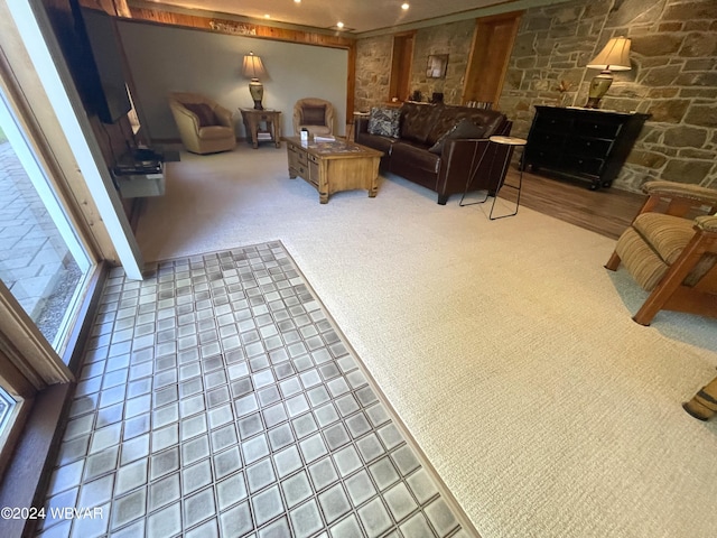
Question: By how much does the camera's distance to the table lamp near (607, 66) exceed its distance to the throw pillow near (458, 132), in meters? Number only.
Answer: 0.44

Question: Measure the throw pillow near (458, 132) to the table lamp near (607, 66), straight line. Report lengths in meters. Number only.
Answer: 1.79

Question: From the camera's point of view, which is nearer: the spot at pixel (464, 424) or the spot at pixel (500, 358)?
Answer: spot at pixel (464, 424)

